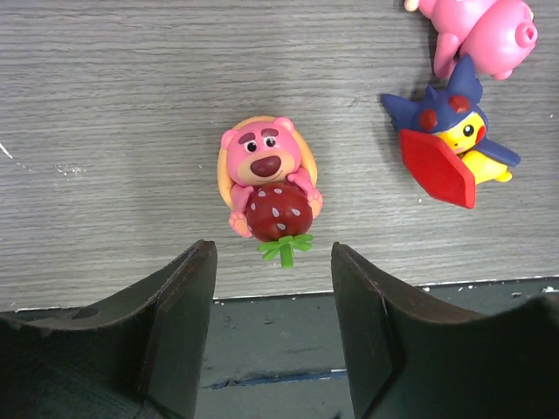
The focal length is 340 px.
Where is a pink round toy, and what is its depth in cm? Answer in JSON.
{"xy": [485, 27], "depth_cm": 16.1}
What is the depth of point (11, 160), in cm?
18.2
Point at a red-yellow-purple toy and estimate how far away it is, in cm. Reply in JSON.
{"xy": [449, 145], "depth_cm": 17.0}
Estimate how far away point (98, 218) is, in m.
0.194
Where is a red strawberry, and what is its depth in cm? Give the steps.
Position in the image: (266, 188)
Endpoints: (279, 182), (279, 254)
Size in the image = 254 - 182 = 72 px
Actual size ~ 3.2 cm
Depth = focal length * actual size / size in the image = 340 * 3.2 / 72 = 15.1 cm
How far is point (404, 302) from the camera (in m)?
0.083
